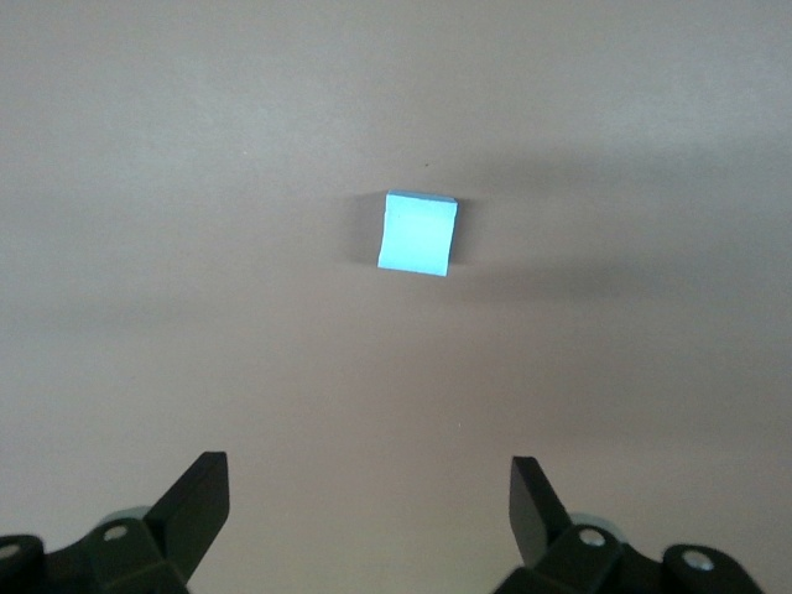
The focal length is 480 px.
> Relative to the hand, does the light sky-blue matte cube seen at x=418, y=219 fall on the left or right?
Should be right.
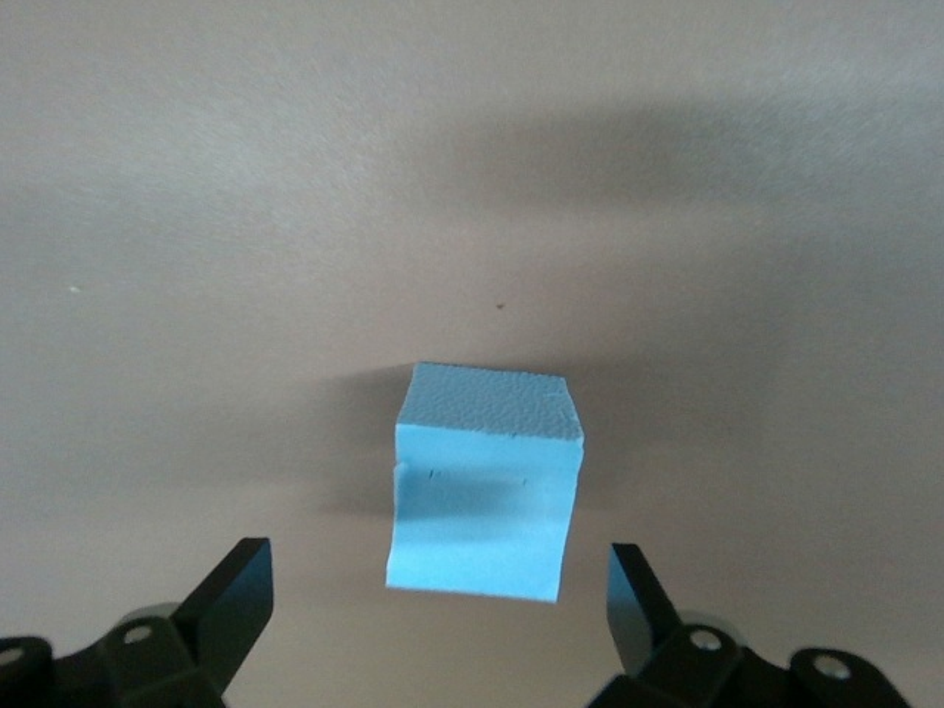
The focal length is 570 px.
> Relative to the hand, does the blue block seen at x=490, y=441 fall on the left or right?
Should be right.
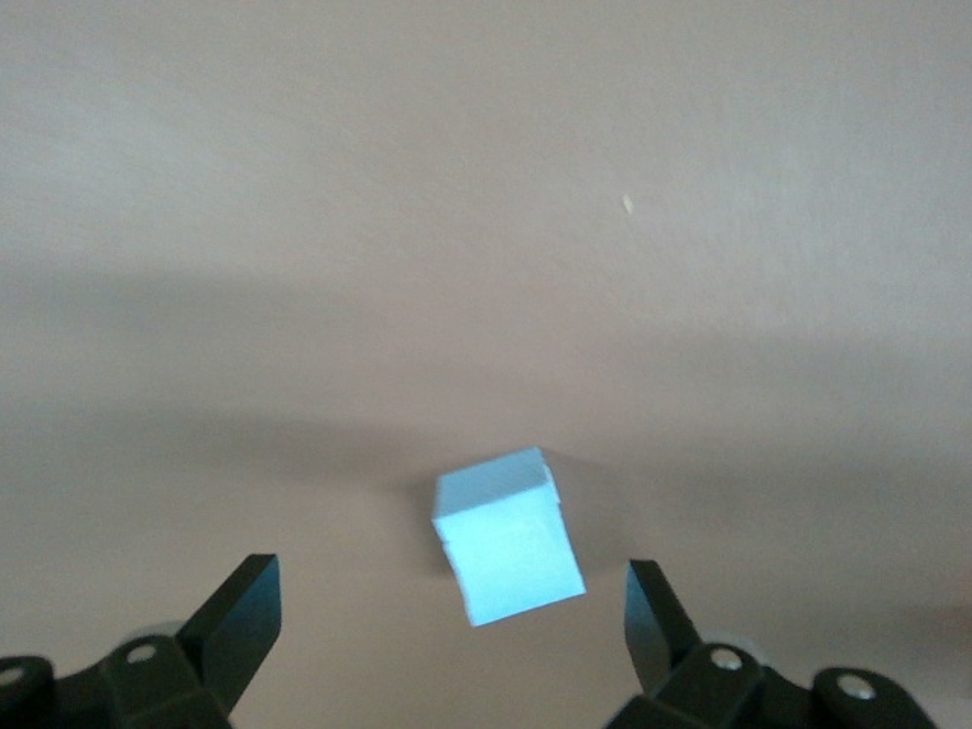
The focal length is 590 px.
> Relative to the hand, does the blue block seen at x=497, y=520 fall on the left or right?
Should be right.
